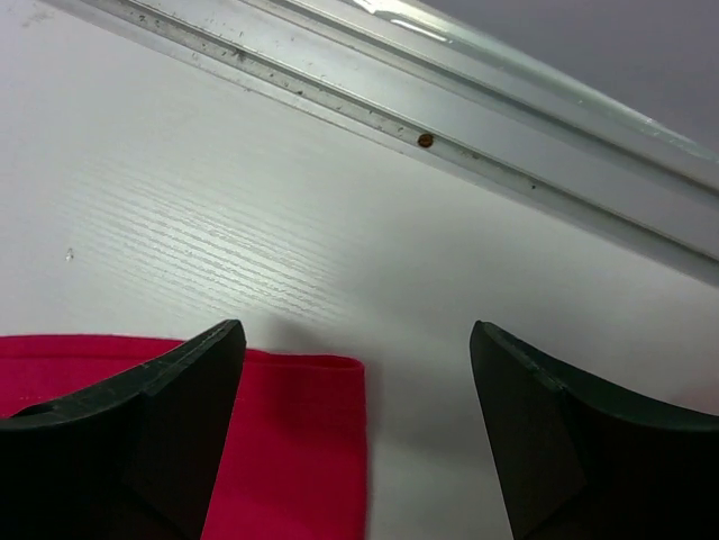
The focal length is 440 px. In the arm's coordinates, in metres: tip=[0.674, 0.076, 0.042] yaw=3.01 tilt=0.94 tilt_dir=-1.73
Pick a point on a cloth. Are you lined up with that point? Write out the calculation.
Cloth: pixel (293, 466)
Spot straight below the gripper: (354, 326)
Gap right in the picture ≈ -0.023 m
Gap up in the picture ≈ -0.053 m
Picture right, in the arm's axes = (cos(yaw), sin(yaw)) = (cos(3.01), sin(3.01)) = (-0.991, 0.131)
Picture up, in the arm's axes = (-sin(yaw), cos(yaw)) = (-0.131, -0.991)
Move = gap right * picture right + gap up * picture up = -0.023 * (-0.991, 0.131) + (-0.053) * (-0.131, -0.991) = (0.030, 0.050) m
New position = tip + move = (0.674, 0.076) + (0.030, 0.050) = (0.704, 0.126) m
Distance to move = sqrt(0.030^2 + 0.050^2) = 0.058 m
Lined up (within 0.02 m)? 0.058 >= 0.02, so no
